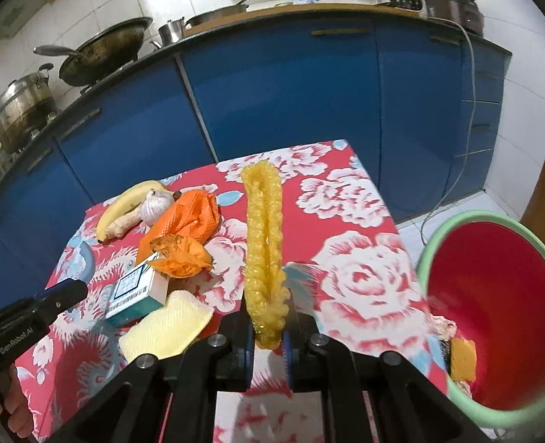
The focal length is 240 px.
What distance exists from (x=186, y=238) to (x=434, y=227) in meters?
0.977

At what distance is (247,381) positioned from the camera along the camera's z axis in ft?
0.204

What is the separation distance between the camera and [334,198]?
0.260 meters

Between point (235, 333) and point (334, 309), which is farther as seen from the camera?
point (334, 309)

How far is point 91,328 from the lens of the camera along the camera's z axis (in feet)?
0.630

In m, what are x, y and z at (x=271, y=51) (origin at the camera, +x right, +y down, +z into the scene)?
(0.000, -0.369, 0.412)

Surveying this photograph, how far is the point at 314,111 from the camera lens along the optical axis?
1.721 feet

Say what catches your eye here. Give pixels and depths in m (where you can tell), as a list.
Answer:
- orange plastic bag [189, 219]: 0.244 m
- yellow foam fruit net [263, 245]
- wok [104, 58]
- pale yellow foam net [166, 328]

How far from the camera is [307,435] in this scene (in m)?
0.101

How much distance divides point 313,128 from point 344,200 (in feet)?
1.199

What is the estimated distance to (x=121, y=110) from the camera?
41.2cm

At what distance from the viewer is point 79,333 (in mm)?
187

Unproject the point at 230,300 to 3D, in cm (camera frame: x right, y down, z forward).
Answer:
(-3.6, 6.8, 19.2)

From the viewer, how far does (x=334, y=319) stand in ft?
0.525

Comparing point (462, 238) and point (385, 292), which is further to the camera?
point (462, 238)

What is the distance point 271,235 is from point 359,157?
0.618 meters

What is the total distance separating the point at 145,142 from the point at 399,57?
0.685 metres

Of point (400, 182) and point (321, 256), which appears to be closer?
point (321, 256)
